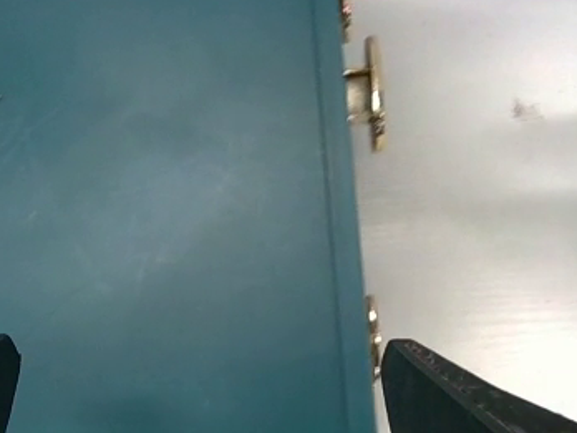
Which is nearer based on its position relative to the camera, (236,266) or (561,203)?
(236,266)

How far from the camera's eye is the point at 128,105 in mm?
206

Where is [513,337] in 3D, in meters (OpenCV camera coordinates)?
(0.137, 0.075, 0.406)

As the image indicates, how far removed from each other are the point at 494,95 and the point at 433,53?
4.9 centimetres

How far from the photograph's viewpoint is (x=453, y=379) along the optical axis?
0.114 metres

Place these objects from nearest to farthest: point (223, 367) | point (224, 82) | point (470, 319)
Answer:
point (223, 367)
point (224, 82)
point (470, 319)

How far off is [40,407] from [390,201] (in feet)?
0.953

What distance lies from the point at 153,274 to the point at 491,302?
0.278 meters

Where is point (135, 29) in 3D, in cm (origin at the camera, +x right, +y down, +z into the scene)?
(-5.0, -6.1, 21.2)

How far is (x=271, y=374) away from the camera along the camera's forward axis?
18.2 cm

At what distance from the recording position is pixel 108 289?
19.2 cm

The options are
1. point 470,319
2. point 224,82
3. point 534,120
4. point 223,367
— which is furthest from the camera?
point 534,120

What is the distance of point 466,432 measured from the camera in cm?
10.1

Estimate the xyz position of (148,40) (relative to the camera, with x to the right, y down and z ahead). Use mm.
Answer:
(-45, -56, 211)

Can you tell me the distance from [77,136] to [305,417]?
0.112m

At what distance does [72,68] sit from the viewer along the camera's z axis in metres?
0.210

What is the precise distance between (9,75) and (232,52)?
0.075 m

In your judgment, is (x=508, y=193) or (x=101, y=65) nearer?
(x=101, y=65)

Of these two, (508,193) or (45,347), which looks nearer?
(45,347)

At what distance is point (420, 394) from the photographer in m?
0.124

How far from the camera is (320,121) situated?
20.0 cm

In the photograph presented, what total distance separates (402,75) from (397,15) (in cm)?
4.3

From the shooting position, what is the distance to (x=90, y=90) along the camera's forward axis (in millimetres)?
208
